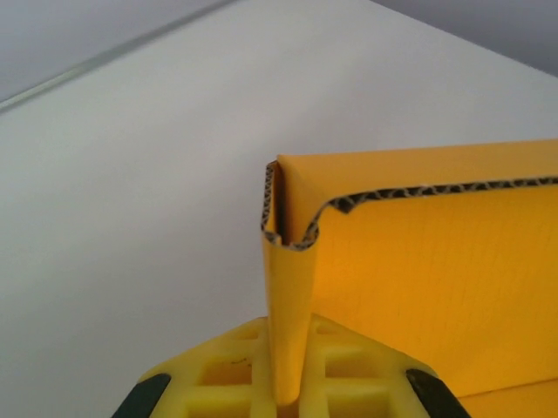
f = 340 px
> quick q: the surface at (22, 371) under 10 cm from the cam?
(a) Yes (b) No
b
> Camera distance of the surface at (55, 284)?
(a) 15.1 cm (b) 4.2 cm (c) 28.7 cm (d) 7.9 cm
c
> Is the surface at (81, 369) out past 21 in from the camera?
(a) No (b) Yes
a
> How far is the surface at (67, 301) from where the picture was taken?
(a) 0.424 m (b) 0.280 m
b
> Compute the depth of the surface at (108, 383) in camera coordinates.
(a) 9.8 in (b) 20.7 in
a
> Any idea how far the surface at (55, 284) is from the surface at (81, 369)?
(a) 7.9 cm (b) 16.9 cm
a
